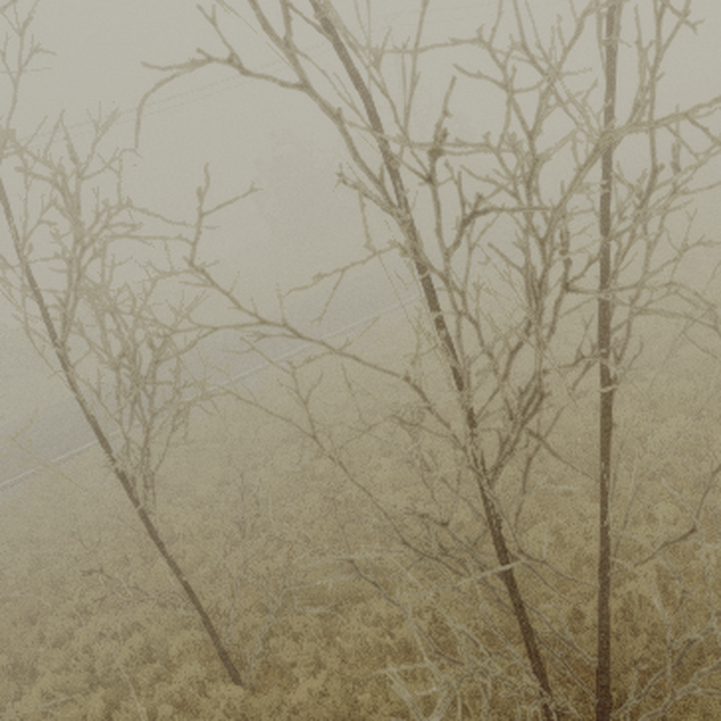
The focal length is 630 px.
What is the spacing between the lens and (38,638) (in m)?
12.7

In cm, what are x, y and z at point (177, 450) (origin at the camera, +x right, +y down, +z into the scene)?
(-505, 249, 1831)

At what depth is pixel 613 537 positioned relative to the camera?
9520 millimetres

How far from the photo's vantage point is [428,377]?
17517 millimetres

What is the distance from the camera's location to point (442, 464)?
511 inches

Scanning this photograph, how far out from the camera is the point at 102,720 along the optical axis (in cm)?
1036

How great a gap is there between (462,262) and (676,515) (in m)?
18.7

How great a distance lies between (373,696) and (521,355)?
9834 mm

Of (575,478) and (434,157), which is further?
(575,478)

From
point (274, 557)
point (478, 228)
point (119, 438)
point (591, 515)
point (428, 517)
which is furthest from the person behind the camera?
point (478, 228)

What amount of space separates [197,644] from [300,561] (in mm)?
2115

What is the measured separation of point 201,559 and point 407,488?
4.41m

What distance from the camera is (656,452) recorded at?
1110 centimetres

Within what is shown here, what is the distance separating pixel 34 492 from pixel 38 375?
56.9ft

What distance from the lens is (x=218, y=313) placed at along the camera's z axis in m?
31.9

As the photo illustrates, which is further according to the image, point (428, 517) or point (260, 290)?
point (260, 290)

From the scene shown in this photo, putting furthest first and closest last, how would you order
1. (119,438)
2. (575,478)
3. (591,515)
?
(119,438) > (575,478) > (591,515)

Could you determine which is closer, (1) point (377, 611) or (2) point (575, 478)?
(1) point (377, 611)

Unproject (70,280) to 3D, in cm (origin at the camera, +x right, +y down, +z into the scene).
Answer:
(-336, -95, 768)

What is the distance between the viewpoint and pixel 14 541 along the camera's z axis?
16.3m
